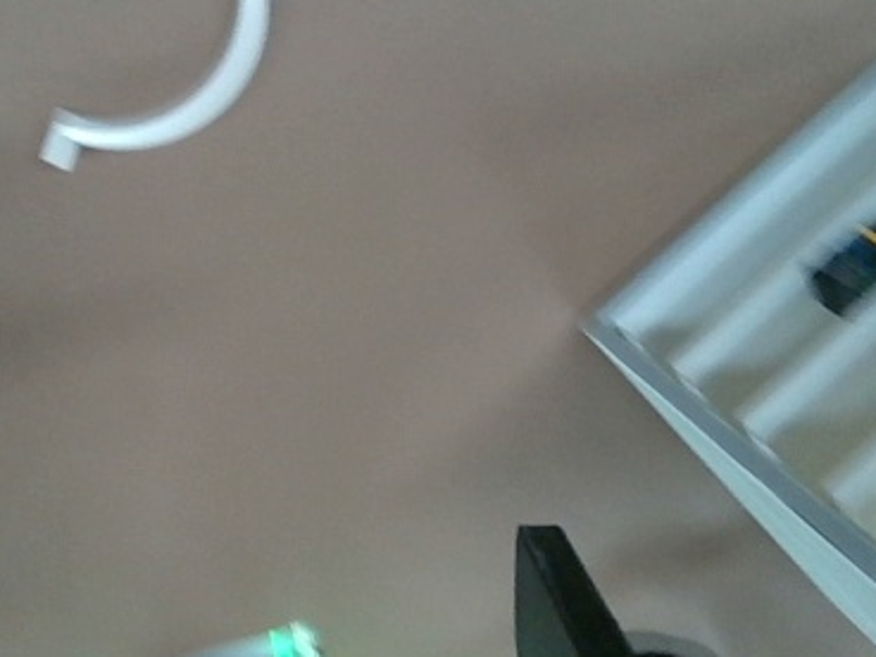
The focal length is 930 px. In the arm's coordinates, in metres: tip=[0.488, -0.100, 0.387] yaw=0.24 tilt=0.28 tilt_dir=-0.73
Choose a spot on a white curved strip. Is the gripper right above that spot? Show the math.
White curved strip: at (182, 120)
Where the gripper would land: (181, 111)
Offset right in the picture ≈ 0.000 m
Offset up in the picture ≈ -0.004 m
Picture right, in the arm's axes = (cos(yaw), sin(yaw)) = (cos(0.24), sin(0.24)) = (0.971, 0.238)
Picture up, in the arm's axes = (-sin(yaw), cos(yaw)) = (-0.238, 0.971)
Move = offset right × picture right + offset up × picture up = 0.000 × (0.971, 0.238) + (-0.004) × (-0.238, 0.971) = (0.001, -0.004) m
Target = tip + move = (0.488, -0.100) + (0.001, -0.004) = (0.489, -0.104) m
Distance to move = √(0.001² + (-0.004)²) = 0.004 m
Lined up (within 0.02 m)? 0.004 < 0.02, so yes
